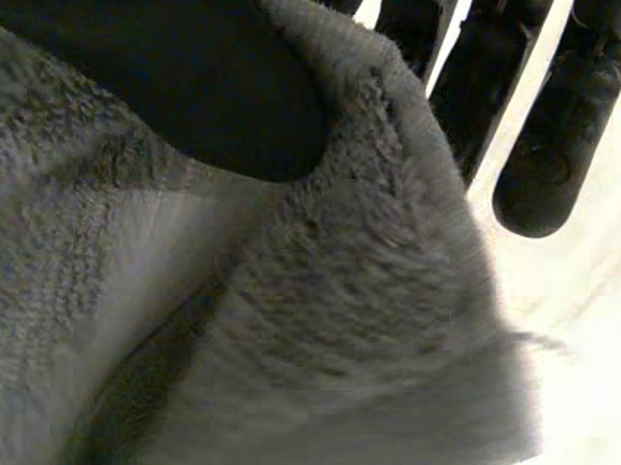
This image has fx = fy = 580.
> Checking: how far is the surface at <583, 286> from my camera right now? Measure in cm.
51.8 cm
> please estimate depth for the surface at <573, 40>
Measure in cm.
11.6 cm
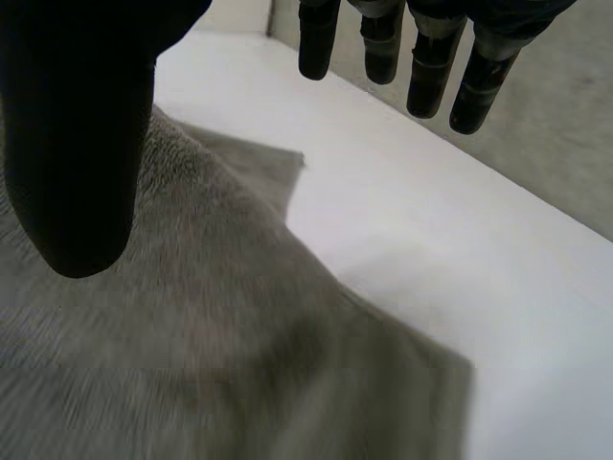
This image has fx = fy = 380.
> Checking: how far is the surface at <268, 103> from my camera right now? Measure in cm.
57.7 cm
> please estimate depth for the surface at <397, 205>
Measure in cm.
41.7 cm
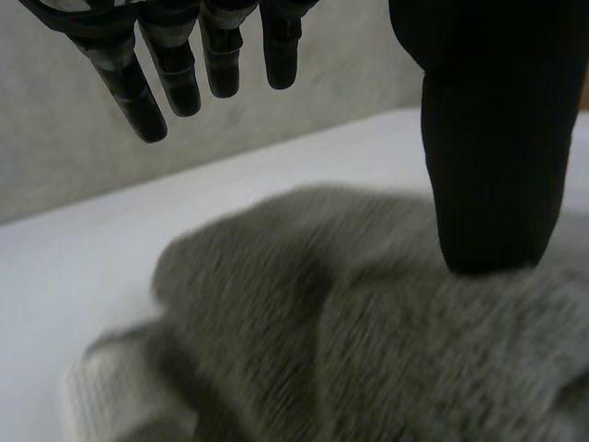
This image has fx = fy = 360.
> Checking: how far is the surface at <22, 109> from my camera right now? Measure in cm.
49.3 cm
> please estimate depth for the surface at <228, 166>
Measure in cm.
61.9 cm
